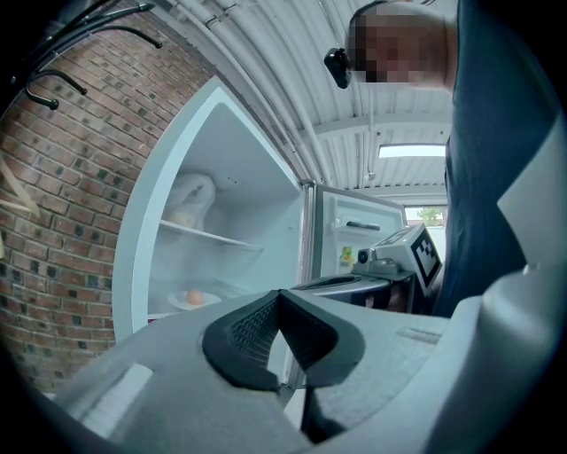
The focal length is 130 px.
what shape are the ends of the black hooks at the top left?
curved with rounded tips
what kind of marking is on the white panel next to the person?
a black and white square marker
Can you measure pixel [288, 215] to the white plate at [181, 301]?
47.2 centimetres.
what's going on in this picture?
a gripper is in front of an open fridge with a few things inside, and a person in a dark blue shirt is standing on the right.
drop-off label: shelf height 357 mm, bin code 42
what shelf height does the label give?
the label gives a shelf height of 357 mm.
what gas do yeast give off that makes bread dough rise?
carbon dioxide
